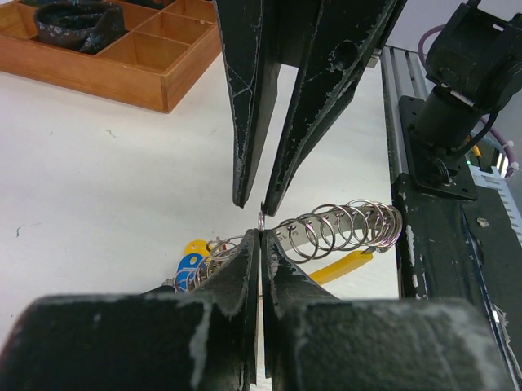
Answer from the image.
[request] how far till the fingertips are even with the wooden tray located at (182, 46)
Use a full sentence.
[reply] Only counting the approach direction, the wooden tray located at (182, 46) is forward of the fingertip plane by 12.7 inches.
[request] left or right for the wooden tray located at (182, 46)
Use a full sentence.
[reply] Horizontally, the wooden tray located at (182, 46) is offset from the gripper to the left.
